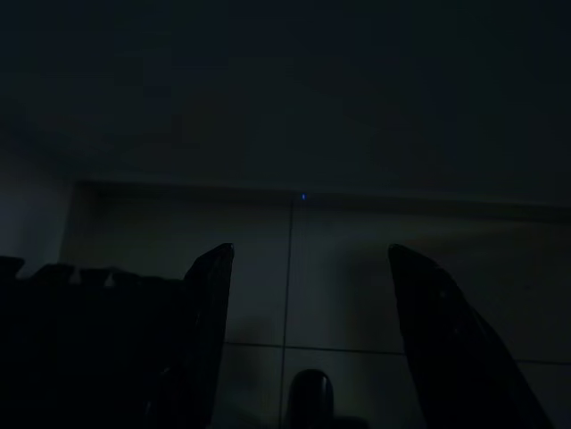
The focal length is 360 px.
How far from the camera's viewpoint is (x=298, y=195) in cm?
69.4

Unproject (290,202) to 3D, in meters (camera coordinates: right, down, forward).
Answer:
(0.009, -0.026, 0.725)

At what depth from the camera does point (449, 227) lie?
787 millimetres

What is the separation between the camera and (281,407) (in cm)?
64.9

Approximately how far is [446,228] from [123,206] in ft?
2.347

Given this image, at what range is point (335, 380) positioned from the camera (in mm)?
657

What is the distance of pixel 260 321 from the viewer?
0.678 metres

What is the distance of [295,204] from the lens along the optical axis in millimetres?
732

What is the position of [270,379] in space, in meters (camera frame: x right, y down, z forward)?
(-0.029, 0.303, 0.656)

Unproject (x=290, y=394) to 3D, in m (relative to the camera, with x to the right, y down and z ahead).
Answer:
(0.008, 0.331, 0.653)

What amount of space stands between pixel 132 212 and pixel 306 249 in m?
0.391

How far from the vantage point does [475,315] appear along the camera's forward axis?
2.97 inches

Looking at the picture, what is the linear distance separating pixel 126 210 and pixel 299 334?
45.8cm

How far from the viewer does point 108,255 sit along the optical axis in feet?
2.450

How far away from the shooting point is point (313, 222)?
2.397 feet
